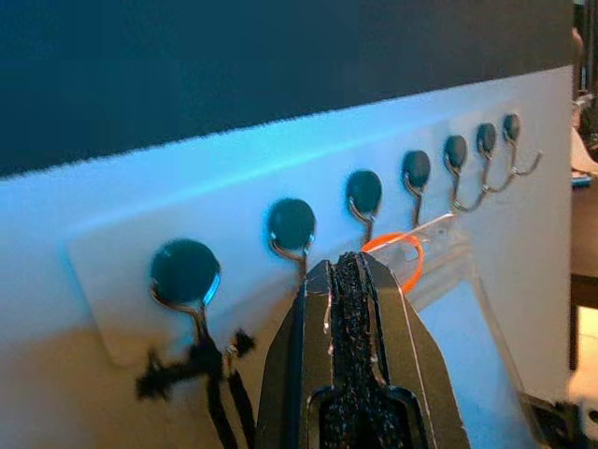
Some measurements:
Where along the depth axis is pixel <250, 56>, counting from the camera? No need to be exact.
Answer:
Depth: 12 cm.
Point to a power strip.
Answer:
I don't see any power strip in this image.
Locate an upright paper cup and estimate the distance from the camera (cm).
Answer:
I can't find the upright paper cup in this picture.
